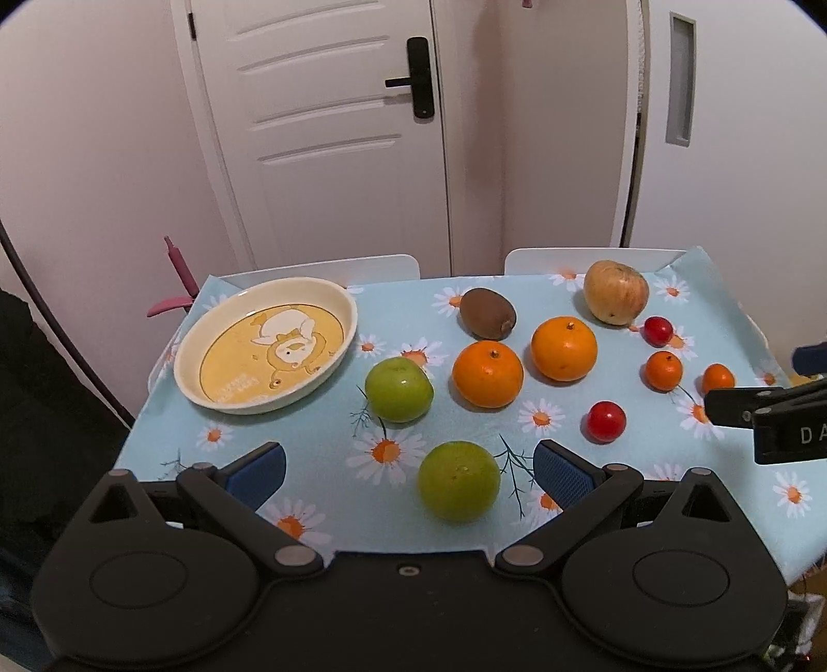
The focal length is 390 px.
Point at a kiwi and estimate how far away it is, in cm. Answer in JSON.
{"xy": [489, 316], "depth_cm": 35.9}
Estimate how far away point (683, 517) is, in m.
0.062
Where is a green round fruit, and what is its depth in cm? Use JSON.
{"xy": [458, 479], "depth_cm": 21.7}
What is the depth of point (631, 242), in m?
0.492
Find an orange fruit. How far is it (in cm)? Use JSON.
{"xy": [564, 344], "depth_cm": 30.1}
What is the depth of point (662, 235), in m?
0.477
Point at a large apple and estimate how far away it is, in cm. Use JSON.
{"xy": [397, 388], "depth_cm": 28.4}
